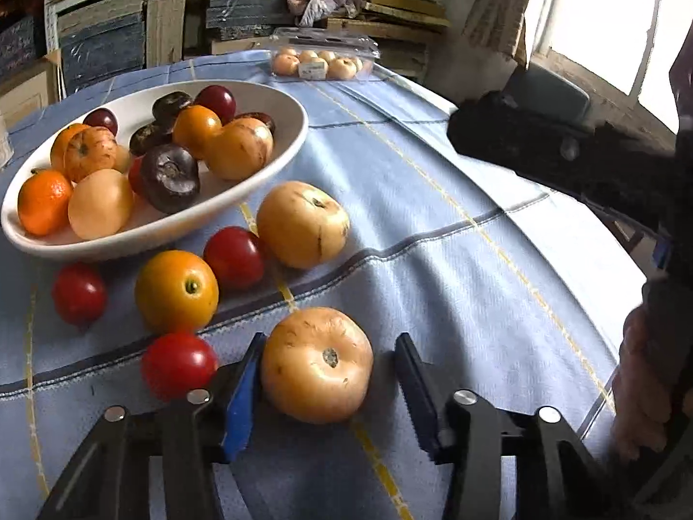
Q1. Measured against the red fruit seen at (178, 363), does the pale yellow-tan round fruit seen at (302, 224) sit left or right in the frame?
A1. Right.

Q2. Pretend the robot grabs the bowl seen at (148, 228) and brings it to the pale yellow-tan round fruit seen at (302, 224). Does the gripper carry it left or right in the frame?
A2. Right.

Q3. Does the pale yellow-tan round fruit seen at (302, 224) measure less than 2 centimetres in width? True or false?
A3. False.

Q4. Take the pale yellow-tan round fruit seen at (302, 224) as the reference point: in the frame, is the red fruit seen at (178, 363) up or down from it?
A4. Down.

Q5. Relative to the pale yellow-tan round fruit seen at (302, 224), is the red fruit seen at (178, 363) farther from or closer to the camera?
A5. Closer.

